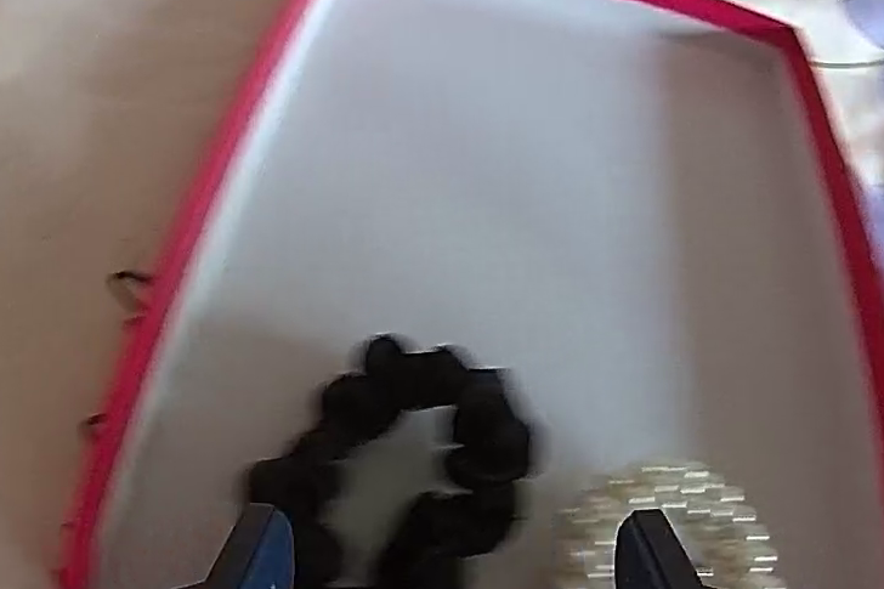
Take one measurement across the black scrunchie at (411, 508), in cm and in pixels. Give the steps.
Physical size ≈ 5.3 cm
Opposite edges: (266, 460), (472, 558)
Size in pixels = √((472 - 266)² + (558 - 460)²) = 228 px
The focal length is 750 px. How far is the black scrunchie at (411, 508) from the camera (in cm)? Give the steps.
Distance = focal length · physical size / size in pixels = 750 · 5.3 / 228 = 17.4 cm
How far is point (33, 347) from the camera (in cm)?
18.4
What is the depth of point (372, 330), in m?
0.209
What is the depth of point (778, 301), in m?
0.243
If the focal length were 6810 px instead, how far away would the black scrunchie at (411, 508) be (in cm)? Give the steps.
Distance = focal length · physical size / size in pixels = 6810 · 5.3 / 228 = 158.3 cm
